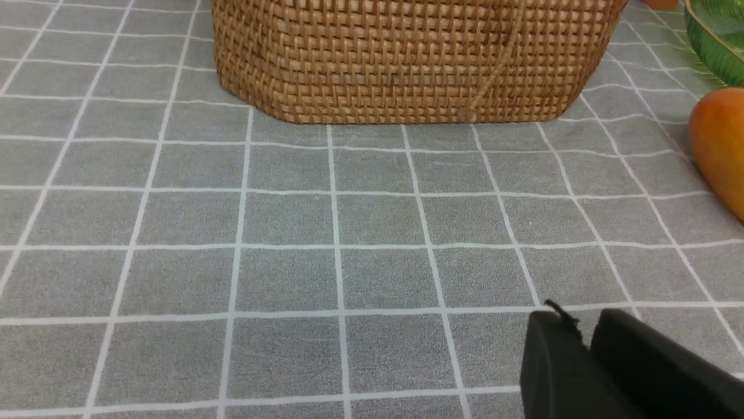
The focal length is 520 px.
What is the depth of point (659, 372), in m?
0.09
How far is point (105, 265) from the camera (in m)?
0.24
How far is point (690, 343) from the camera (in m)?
0.25
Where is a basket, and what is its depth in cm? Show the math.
Location: (407, 59)
Edges: (215, 62), (598, 62)
Size in the image = 598 - 215 = 383 px
Physical size ~ 25.4 cm
Depth = focal length * physical size / size in the image = 520 * 25.4 / 383 = 34.5 cm
